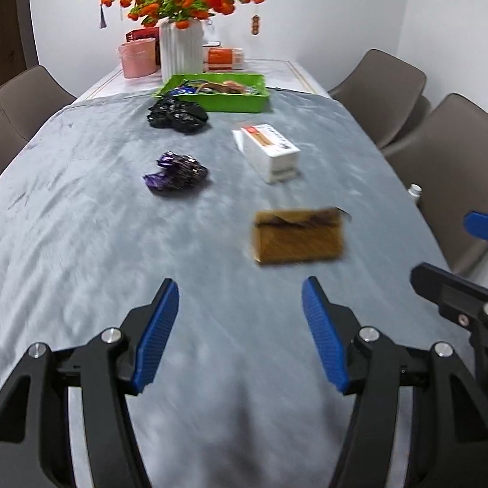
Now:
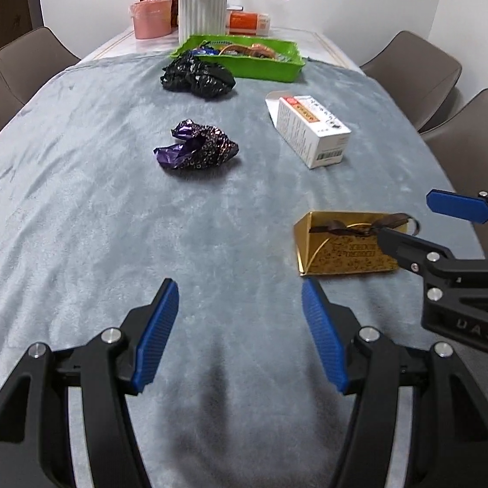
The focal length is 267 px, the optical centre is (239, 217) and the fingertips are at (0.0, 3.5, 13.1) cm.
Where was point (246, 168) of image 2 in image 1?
[216, 187]
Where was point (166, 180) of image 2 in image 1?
[153, 199]
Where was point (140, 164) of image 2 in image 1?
[133, 188]
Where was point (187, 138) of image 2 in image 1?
[168, 166]
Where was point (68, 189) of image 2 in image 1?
[76, 208]
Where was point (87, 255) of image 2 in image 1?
[93, 257]
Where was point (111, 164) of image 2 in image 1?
[110, 188]
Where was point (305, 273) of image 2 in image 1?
[260, 262]
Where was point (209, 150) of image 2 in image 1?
[185, 175]
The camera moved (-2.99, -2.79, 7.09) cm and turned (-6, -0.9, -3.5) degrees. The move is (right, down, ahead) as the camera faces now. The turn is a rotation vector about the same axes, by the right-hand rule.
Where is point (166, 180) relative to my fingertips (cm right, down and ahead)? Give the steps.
In image 1: (153, 199)
Lens distortion: too large to triangulate
Depth ≈ 26.8 cm
Right of the camera ≈ -7.6 cm
Down from the camera ≈ -3.8 cm
Offset = (right, down, depth) - fingertips = (-7.6, -3.8, 26.8) - (0.0, 3.5, 13.1) = (-7.6, -7.3, 13.7) cm
Between the fingers? no
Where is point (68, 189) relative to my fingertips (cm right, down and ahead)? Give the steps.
In image 1: (76, 208)
Lens distortion: too large to triangulate
Depth ≈ 25.5 cm
Right of the camera ≈ -19.2 cm
Down from the camera ≈ -3.2 cm
Offset = (right, down, depth) - fingertips = (-19.2, -3.2, 25.5) - (0.0, 3.5, 13.1) = (-19.2, -6.7, 12.4) cm
Between the fingers? no
